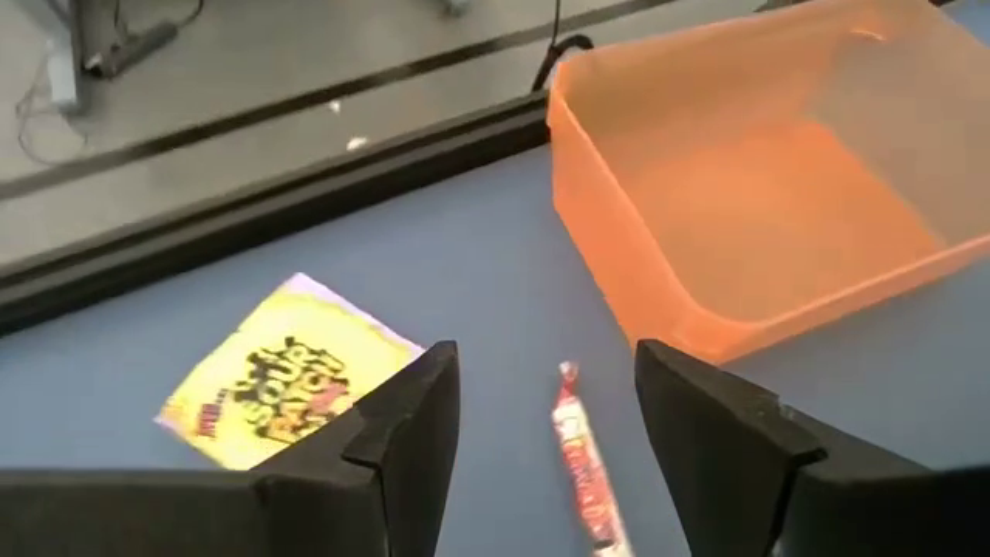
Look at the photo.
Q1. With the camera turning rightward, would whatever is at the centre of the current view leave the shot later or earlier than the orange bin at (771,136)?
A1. Earlier

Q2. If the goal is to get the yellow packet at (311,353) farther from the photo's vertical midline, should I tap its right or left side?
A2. Right

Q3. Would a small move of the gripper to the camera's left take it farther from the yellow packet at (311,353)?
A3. No

